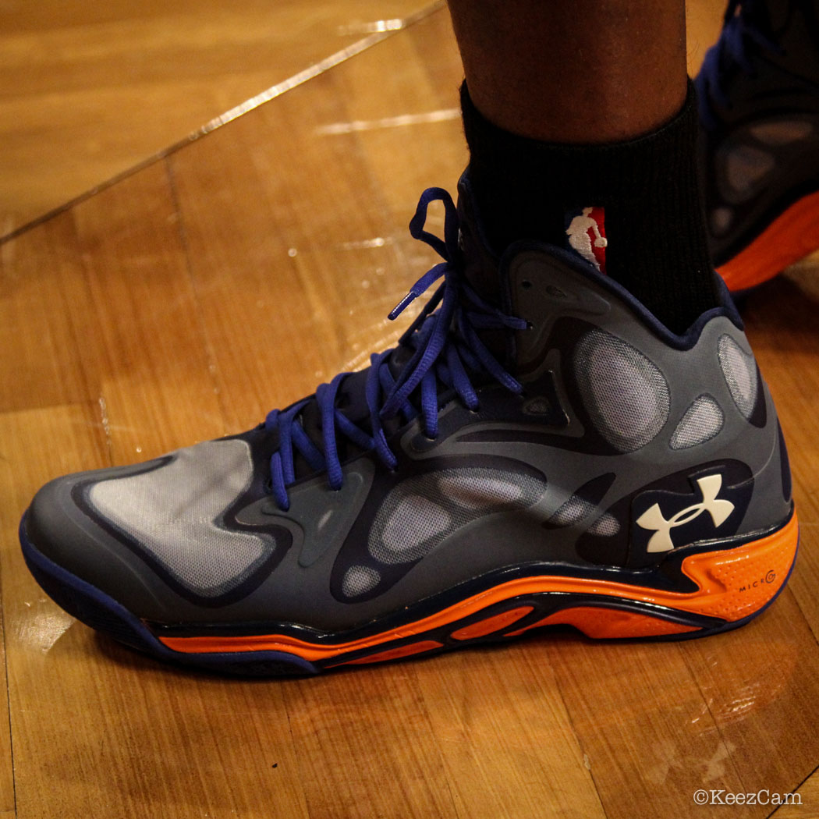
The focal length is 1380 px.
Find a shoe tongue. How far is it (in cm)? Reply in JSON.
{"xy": [482, 269], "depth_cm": 54.9}
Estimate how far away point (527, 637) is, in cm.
62.4
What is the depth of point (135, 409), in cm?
74.1
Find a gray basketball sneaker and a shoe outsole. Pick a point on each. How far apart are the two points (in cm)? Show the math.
Gray basketball sneaker: at (451, 487), depth: about 57.7 cm
Shoe outsole: at (467, 618), depth: about 59.5 cm
Offset across the image: about 5.8 cm
Depth offset = 59.5 - 57.7 = 1.8 cm
Distance = sqrt(offset across the image^2 + depth offset^2) = sqrt(5.8^2 + 1.8^2) = 6.1 cm
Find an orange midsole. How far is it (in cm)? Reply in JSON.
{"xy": [709, 572], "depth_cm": 59.1}
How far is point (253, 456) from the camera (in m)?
0.616
